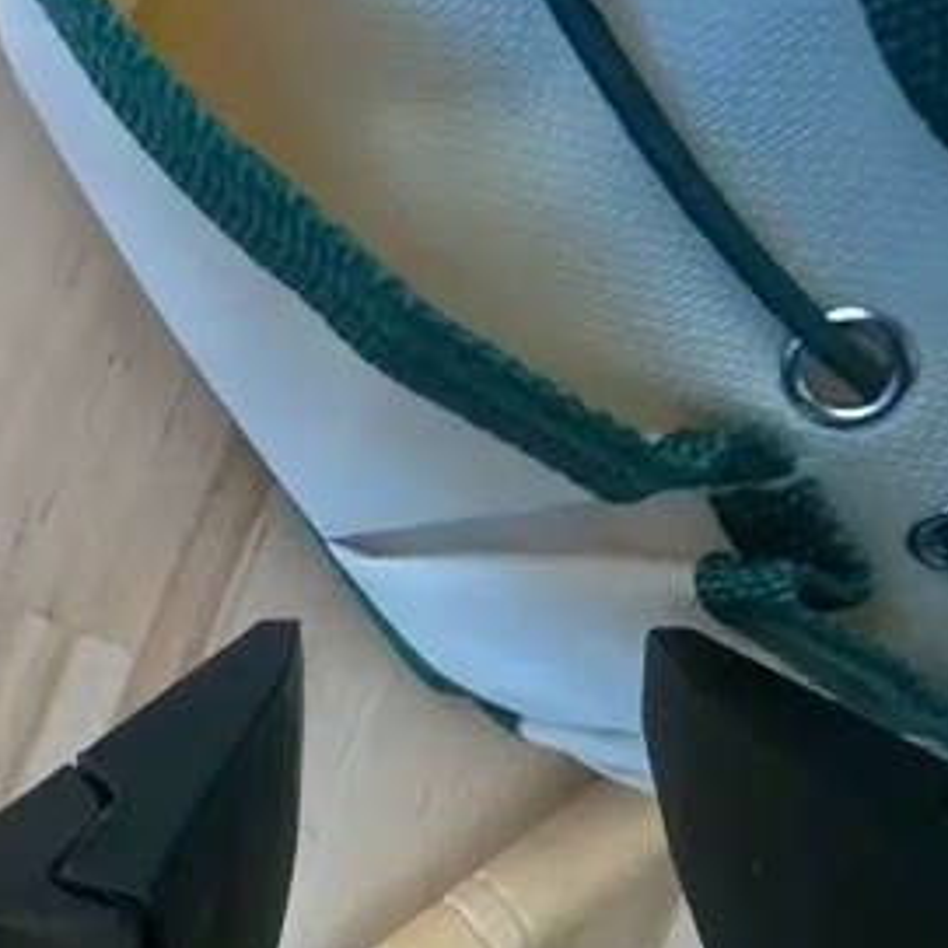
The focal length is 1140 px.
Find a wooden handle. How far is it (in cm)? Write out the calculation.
Location: (589, 848)
Edge pixels: (493, 863), (550, 938)
Apparent span = sqrt((550 - 493)^2 + (938 - 863)^2) = 94 px
Real span ≈ 1.6 cm
Depth = focal length * real span / apparent span = 1140 * 1.6 / 94 = 19.4 cm
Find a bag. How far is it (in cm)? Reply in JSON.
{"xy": [659, 75], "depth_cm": 7.6}
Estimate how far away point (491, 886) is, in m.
0.206
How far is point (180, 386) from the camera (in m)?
0.191
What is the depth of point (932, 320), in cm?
7.8
